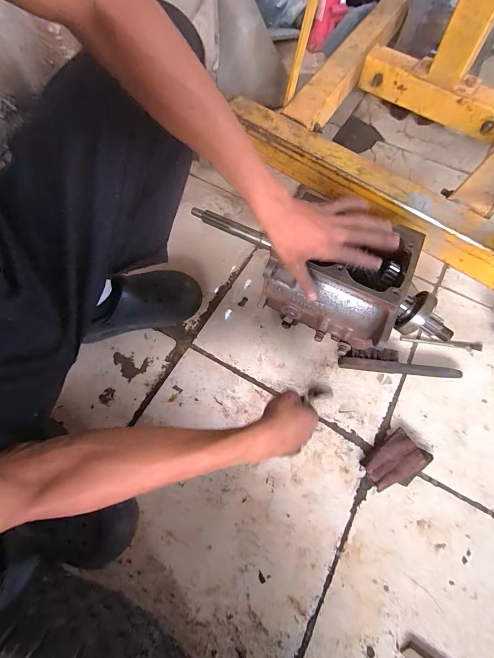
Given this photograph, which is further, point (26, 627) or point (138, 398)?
point (138, 398)

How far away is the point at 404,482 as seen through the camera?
532 millimetres

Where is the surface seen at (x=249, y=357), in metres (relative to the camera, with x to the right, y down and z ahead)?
(0.005, 0.058, 0.619)

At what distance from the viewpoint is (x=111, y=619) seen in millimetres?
351

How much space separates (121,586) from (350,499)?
0.38m

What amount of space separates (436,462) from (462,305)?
1.131 ft

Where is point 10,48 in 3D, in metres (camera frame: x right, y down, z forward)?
(-0.596, -0.706, 0.775)

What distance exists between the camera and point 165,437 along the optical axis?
1.114 feet

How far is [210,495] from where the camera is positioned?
0.52m

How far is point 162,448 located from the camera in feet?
1.07

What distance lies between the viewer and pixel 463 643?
0.45 m

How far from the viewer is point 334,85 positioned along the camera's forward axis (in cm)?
70.7

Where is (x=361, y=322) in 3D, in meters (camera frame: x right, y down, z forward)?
(0.175, -0.010, 0.472)

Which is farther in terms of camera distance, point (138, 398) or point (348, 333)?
point (138, 398)

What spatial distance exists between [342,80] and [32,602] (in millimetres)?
1078

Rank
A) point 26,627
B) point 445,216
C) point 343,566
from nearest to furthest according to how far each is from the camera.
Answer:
point 26,627 → point 343,566 → point 445,216

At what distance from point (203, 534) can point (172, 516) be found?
59mm

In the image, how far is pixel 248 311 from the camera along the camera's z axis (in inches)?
26.10

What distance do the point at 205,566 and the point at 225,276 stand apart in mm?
534

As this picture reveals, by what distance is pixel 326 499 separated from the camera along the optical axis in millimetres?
519

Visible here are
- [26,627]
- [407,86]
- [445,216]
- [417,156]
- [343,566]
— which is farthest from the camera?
[417,156]

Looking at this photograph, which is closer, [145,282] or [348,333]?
[348,333]

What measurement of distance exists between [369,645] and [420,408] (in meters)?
0.37
